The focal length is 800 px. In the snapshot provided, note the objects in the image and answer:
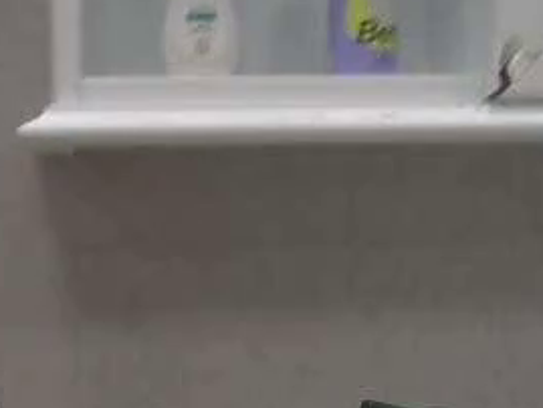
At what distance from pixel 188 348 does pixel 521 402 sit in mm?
270

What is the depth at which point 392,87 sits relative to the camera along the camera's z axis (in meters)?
0.520

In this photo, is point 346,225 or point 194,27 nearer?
point 194,27

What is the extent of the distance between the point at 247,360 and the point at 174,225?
4.65 inches

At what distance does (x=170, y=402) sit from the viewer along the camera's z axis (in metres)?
0.597

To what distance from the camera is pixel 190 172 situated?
1.957ft

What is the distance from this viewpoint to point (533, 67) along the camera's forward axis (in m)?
0.534

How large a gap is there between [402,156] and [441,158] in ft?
0.100

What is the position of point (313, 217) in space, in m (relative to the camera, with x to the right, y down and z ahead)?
(0.030, 0.011, 0.620)

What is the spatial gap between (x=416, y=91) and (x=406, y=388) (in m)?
0.245

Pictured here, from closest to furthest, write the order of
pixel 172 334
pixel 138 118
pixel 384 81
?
pixel 138 118 < pixel 384 81 < pixel 172 334

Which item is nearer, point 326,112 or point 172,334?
point 326,112

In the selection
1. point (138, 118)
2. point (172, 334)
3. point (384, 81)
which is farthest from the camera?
point (172, 334)

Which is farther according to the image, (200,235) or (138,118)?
(200,235)

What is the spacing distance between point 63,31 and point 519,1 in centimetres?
28.6

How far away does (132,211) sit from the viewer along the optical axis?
586 millimetres

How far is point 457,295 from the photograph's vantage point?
0.648 m

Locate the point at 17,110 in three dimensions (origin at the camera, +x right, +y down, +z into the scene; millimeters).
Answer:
(-186, -69, 565)

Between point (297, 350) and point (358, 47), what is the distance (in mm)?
234

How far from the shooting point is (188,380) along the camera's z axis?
0.600 metres

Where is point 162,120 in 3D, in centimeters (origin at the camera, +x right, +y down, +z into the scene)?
(-6.5, -5.0, 47.2)

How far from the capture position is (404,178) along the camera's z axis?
0.636 m

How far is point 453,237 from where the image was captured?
2.121 feet
